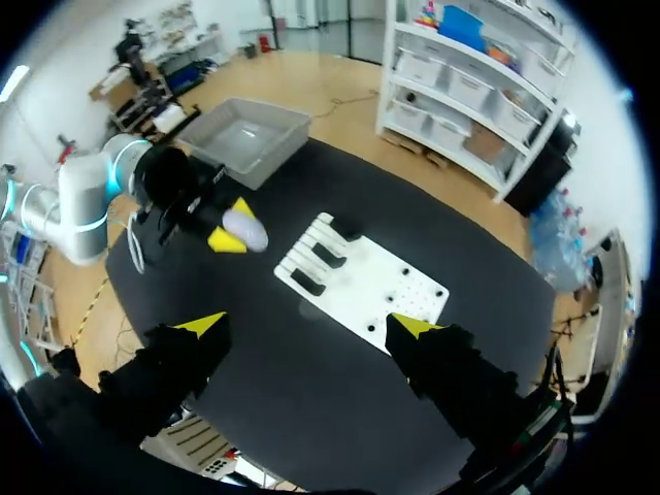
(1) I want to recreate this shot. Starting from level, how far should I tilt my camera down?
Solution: 67 deg
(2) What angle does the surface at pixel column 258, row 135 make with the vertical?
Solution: 88 deg
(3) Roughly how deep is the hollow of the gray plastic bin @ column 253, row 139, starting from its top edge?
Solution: 77 millimetres
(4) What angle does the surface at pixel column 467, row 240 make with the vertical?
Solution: 90 deg
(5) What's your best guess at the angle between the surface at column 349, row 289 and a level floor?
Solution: 1 deg
